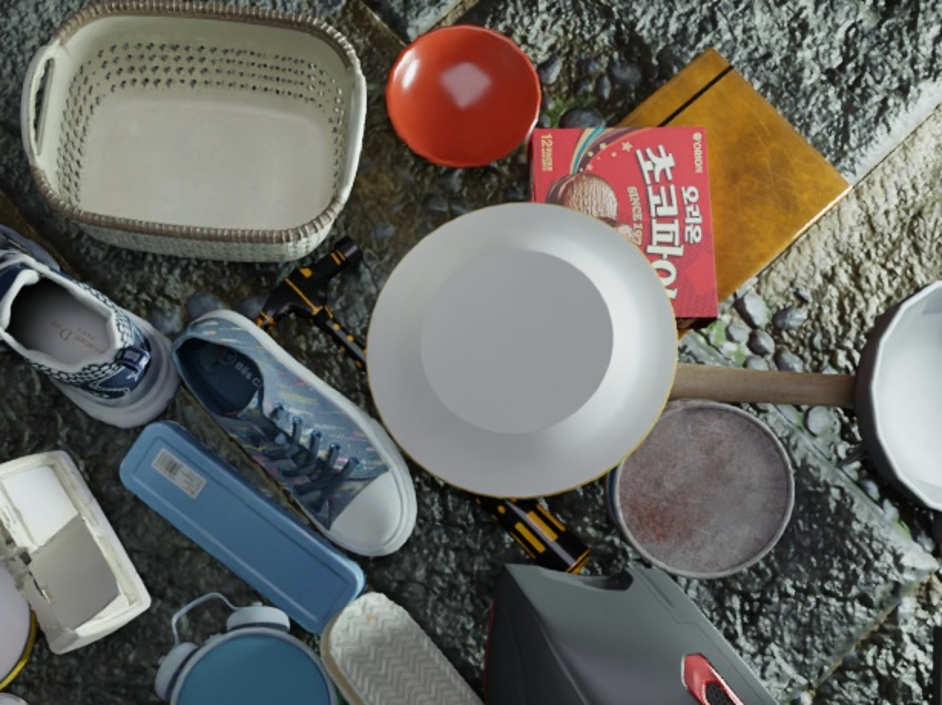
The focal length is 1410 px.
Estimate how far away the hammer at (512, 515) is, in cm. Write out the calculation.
Edges: (277, 281), (589, 548)
Actual size across the view ≈ 31.6 cm
Size in pixels = √((589 - 277)² + (548 - 281)²) = 411 px
Distance = focal length × actual size / size in pixels = 1410 × 31.6 / 411 = 108.4 cm
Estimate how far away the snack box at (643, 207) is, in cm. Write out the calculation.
Edges: (684, 127), (685, 327)
Actual size across the view ≈ 15.5 cm
Size in pixels = √((685 - 684)² + (327 - 127)²) = 200 px
Distance = focal length × actual size / size in pixels = 1410 × 15.5 / 200 = 109.3 cm
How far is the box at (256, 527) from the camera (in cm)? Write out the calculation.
Edges: (135, 441), (345, 607)
Actual size across the view ≈ 20.5 cm
Size in pixels = √((345 - 135)² + (607 - 441)²) = 268 px
Distance = focal length × actual size / size in pixels = 1410 × 20.5 / 268 = 107.9 cm
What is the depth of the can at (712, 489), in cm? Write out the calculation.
Edges: (608, 489), (795, 489)
Actual size across the view ≈ 13.8 cm
Size in pixels = 795 - 608 = 187 px
Distance = focal length × actual size / size in pixels = 1410 × 13.8 / 187 = 104.1 cm
